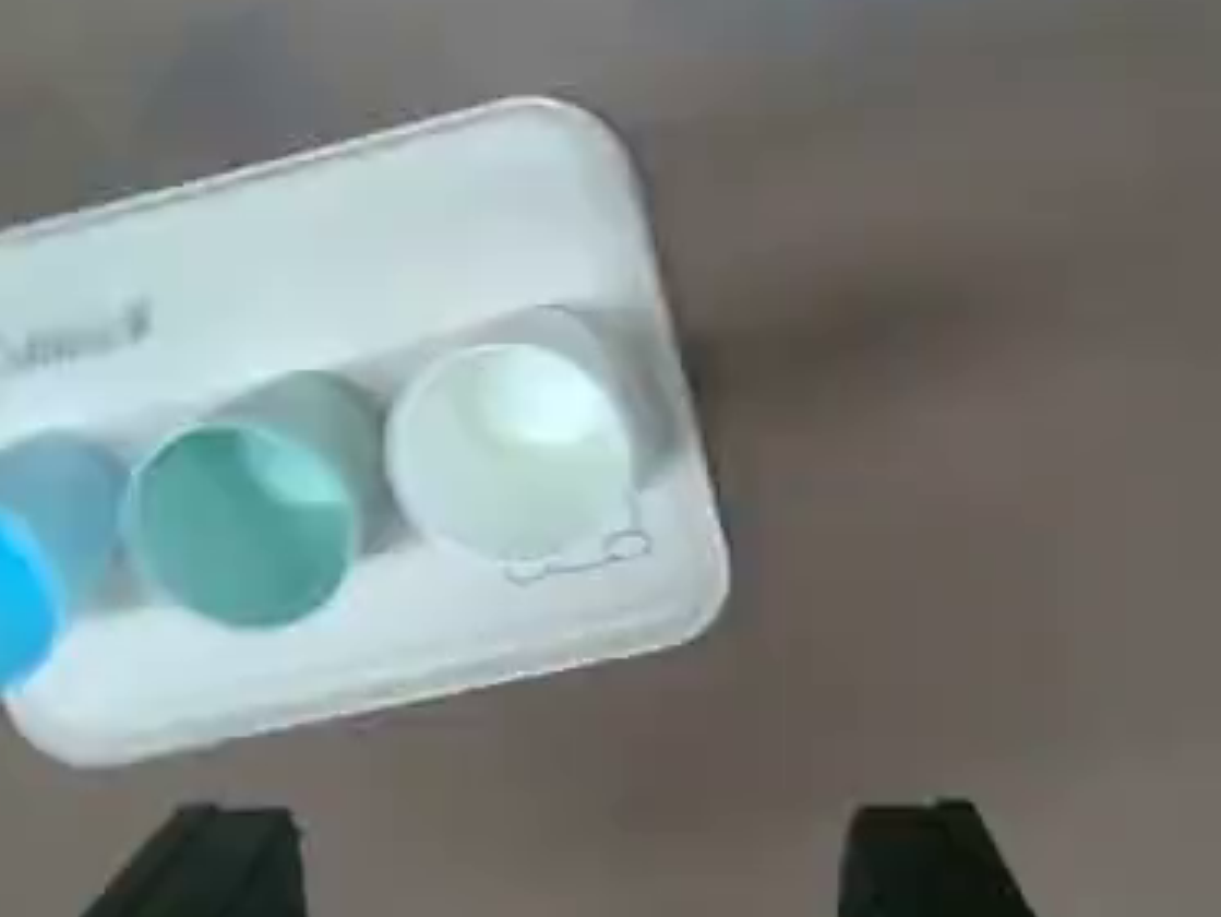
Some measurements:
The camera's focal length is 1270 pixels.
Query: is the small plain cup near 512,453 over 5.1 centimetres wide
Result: yes
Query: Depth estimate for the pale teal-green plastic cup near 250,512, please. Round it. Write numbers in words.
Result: forty-seven centimetres
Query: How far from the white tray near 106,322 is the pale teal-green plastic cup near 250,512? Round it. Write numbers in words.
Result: nine centimetres
